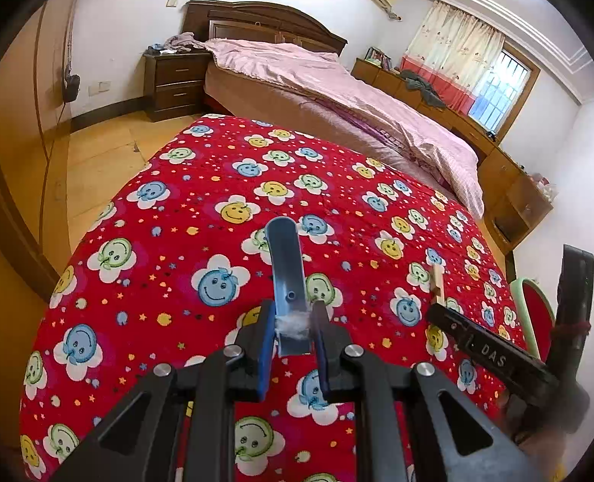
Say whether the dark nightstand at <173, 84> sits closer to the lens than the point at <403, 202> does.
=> no
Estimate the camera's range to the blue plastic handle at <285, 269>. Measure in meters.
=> 0.130 meters
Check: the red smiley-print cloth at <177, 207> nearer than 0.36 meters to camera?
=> yes
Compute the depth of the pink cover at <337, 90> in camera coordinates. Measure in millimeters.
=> 1034 millimeters
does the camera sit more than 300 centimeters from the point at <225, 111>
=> no
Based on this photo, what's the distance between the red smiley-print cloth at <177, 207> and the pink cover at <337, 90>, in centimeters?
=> 118.5 centimeters
